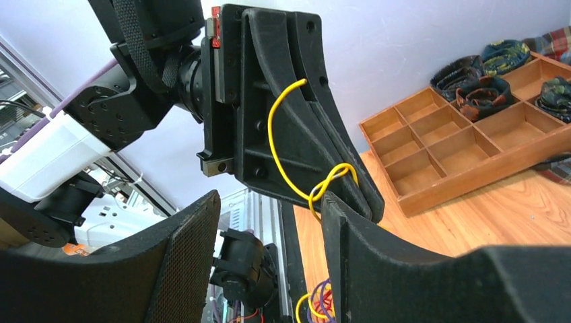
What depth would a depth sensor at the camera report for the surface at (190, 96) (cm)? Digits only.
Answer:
21.1
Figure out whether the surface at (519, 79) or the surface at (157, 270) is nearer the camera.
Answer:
surface at (157, 270)
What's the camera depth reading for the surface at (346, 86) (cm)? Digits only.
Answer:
63.4
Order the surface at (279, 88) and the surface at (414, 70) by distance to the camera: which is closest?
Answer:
surface at (279, 88)
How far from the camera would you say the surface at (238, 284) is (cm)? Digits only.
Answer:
41.4
